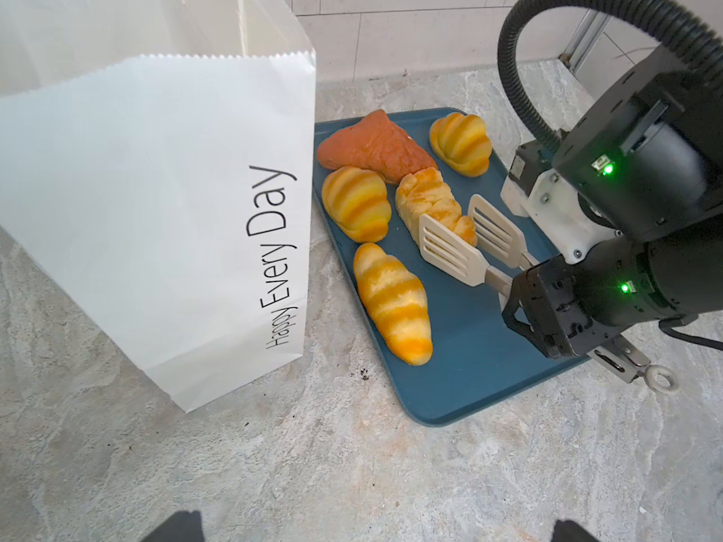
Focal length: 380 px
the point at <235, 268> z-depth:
21 cm.
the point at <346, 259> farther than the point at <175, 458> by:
13 cm.
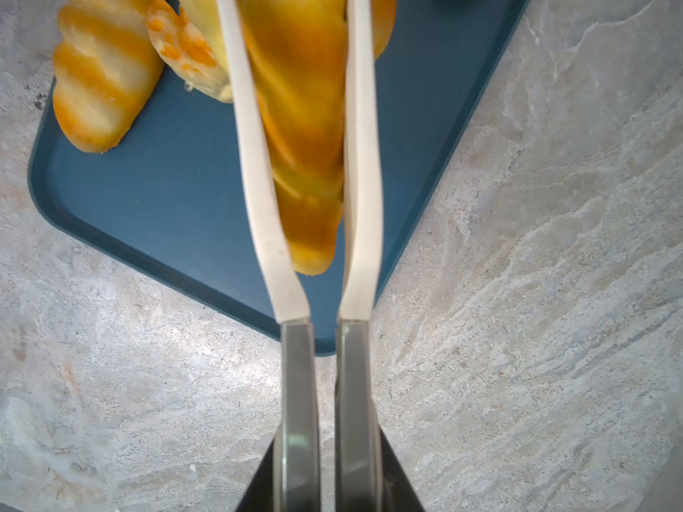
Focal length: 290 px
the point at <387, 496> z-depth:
6 cm.
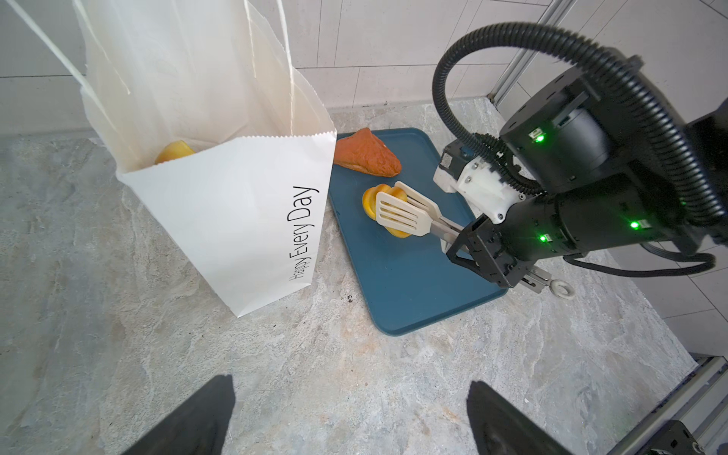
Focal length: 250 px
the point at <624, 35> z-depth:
51 cm.
